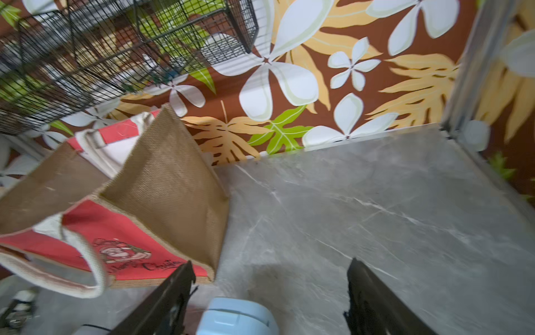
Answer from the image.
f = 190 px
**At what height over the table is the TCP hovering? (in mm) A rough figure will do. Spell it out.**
Two hundred thirty-four millimetres.

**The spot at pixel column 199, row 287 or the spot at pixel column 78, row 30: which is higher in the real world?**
The spot at pixel column 78, row 30.

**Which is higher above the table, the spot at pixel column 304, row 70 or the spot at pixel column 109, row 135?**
The spot at pixel column 109, row 135.

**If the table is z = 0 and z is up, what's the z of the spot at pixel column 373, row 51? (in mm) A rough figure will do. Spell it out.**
One hundred seventy-four millimetres.

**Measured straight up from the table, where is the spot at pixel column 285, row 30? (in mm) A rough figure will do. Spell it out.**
Two hundred fifty-five millimetres.

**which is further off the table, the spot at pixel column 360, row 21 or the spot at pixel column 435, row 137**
The spot at pixel column 360, row 21.

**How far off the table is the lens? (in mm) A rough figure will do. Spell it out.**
Three hundred thirty-one millimetres.

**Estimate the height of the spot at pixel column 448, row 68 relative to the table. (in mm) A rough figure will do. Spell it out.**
One hundred four millimetres.

